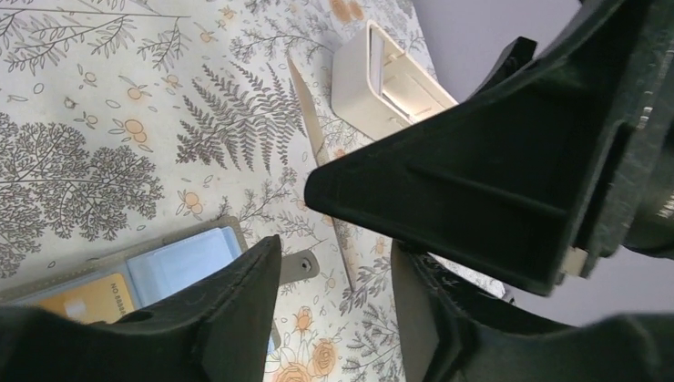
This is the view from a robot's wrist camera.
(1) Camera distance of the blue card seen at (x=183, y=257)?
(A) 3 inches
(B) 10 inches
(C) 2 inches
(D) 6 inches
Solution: B
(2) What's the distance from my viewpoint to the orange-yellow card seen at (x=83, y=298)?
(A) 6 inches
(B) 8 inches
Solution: B
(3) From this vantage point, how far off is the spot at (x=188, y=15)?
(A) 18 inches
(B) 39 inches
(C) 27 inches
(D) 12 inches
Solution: D
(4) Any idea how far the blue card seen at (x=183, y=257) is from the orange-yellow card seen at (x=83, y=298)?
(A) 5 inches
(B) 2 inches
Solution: B
